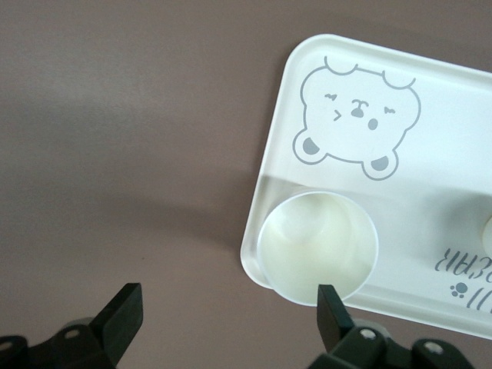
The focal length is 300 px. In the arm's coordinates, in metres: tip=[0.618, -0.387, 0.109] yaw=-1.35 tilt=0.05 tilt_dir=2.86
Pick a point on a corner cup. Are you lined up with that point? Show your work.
Corner cup: pixel (317, 247)
Spot straight below the gripper: (240, 238)
Offset right in the picture ≈ 0.069 m
Offset up in the picture ≈ -0.007 m
Picture right, in the arm's axes = (cos(yaw), sin(yaw)) = (cos(-1.35), sin(-1.35)) = (0.219, -0.976)
Picture up, in the arm's axes = (-sin(yaw), cos(yaw)) = (0.976, 0.219)
Move = offset right × picture right + offset up × picture up = 0.069 × (0.219, -0.976) + (-0.007) × (0.976, 0.219) = (0.008, -0.069) m
New position = tip + move = (0.618, -0.387) + (0.008, -0.069) = (0.626, -0.456) m
Distance to move = √(0.008² + (-0.069)²) = 0.069 m
Lined up (within 0.02 m)? 0.069 ≥ 0.02, so no
